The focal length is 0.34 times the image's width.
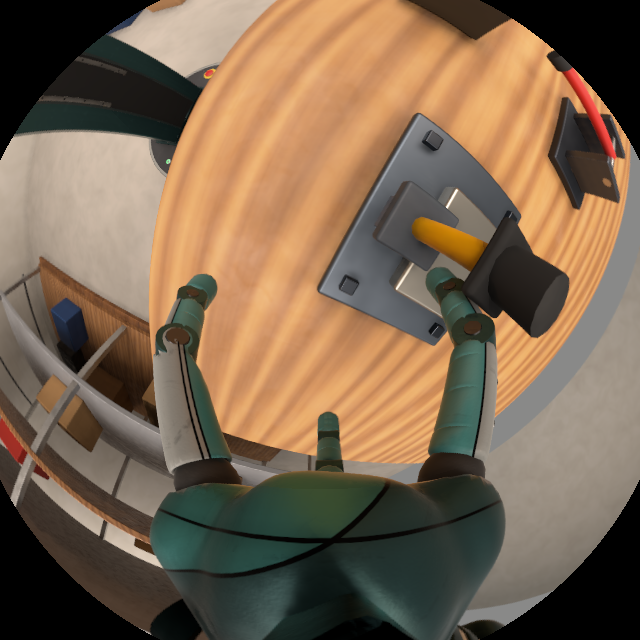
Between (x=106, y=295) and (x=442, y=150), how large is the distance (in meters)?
1.947

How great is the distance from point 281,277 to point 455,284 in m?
0.174

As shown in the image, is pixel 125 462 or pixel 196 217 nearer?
pixel 196 217

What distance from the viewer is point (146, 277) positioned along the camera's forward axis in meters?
1.002

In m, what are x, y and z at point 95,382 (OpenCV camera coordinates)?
(-2.209, 0.615, 1.223)

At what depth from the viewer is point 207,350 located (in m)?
0.281

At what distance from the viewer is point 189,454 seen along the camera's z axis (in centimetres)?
4.0

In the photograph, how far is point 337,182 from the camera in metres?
0.173

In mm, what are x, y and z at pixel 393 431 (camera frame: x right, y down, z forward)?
(161, 245, 411)

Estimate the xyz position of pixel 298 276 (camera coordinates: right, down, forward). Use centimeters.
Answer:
(-2.3, -4.6, 22.5)

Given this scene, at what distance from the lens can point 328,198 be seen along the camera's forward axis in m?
0.182

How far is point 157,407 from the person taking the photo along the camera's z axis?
0.050m

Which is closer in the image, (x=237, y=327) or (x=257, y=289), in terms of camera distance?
(x=257, y=289)

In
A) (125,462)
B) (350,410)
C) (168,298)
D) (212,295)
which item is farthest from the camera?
(125,462)

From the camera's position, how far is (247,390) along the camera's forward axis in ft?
1.070

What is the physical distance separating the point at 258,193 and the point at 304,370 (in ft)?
0.760

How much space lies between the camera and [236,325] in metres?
0.258

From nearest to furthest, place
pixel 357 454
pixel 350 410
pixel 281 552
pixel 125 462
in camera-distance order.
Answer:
pixel 281 552 < pixel 350 410 < pixel 357 454 < pixel 125 462

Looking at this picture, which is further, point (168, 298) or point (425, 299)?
point (168, 298)

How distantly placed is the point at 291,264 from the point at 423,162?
0.556 ft

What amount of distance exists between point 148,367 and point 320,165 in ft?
6.058

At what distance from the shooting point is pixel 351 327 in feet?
0.855

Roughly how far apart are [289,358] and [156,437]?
1.116 m
